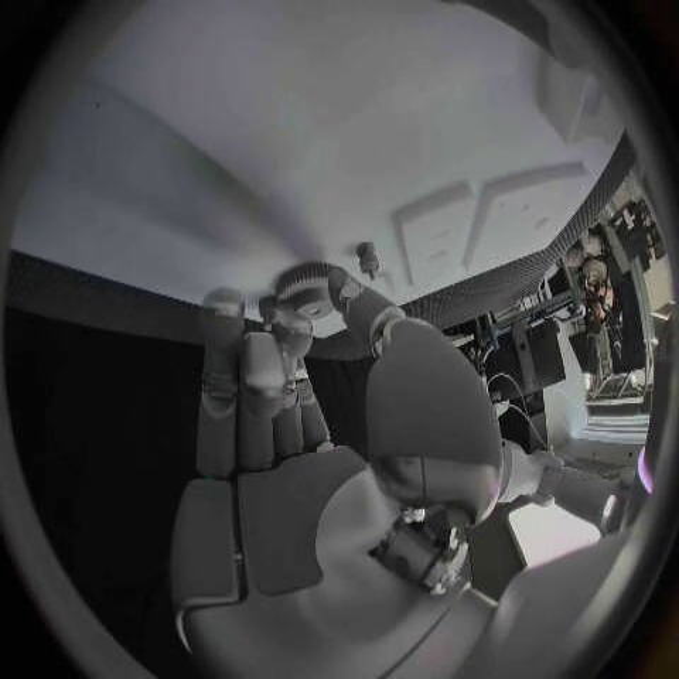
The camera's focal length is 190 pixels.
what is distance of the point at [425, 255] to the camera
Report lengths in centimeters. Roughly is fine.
It's about 14cm away.
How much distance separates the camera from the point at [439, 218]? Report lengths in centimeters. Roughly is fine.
Approximately 10cm.
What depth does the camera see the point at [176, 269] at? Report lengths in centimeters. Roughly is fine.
Approximately 10cm.
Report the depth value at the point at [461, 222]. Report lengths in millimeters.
Approximately 109mm.
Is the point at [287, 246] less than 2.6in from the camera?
No
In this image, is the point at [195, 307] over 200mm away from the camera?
No
